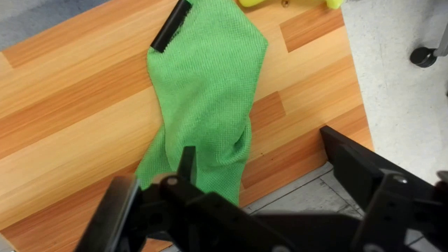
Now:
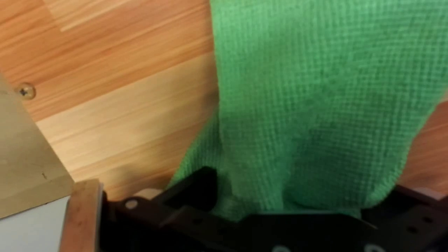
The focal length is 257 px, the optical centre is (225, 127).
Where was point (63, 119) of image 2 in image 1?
out of view
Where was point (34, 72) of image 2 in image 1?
out of view
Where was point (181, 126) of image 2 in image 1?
[42, 172]
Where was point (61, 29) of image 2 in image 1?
out of view
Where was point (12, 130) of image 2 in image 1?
out of view
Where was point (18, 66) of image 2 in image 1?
out of view
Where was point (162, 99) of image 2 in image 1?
[27, 160]
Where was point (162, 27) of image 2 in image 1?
[19, 126]
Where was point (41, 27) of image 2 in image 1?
out of view
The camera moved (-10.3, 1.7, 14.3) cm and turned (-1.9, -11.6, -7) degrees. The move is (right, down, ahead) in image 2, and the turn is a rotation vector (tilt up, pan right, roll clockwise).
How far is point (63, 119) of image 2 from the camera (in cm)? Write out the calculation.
In image 1: out of view, so can't triangulate
Depth ≈ 13.4 cm
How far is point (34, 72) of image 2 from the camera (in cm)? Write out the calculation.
In image 1: out of view, so can't triangulate
Depth ≈ 12.6 cm
